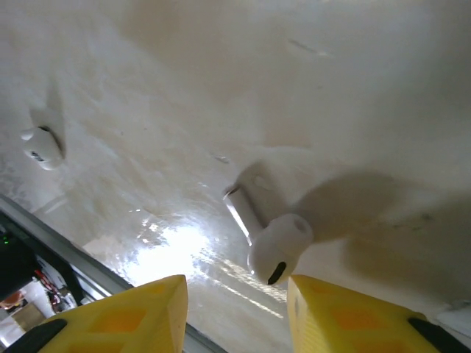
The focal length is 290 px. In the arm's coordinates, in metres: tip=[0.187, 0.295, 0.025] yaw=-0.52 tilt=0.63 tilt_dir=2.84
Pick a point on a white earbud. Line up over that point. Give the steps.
White earbud: pixel (271, 243)
Going straight down, the gripper lands at: (263, 257)
Offset right in the picture ~ 0.008 m
Offset up in the picture ~ 0.021 m
Picture right, in the arm's axes = (cos(yaw), sin(yaw)) = (cos(-0.52), sin(-0.52)) = (0.868, -0.497)
Picture up, in the arm's axes = (-sin(yaw), cos(yaw)) = (0.497, 0.868)
Move = offset right * picture right + offset up * picture up = 0.008 * (0.868, -0.497) + 0.021 * (0.497, 0.868) = (0.017, 0.014) m
New position = tip + move = (0.187, 0.295) + (0.017, 0.014) = (0.204, 0.309) m
Length of the move = sqrt(0.017**2 + 0.014**2) = 0.022 m
Lined up before moving (within 0.02 m)? 0.022 >= 0.02, so no
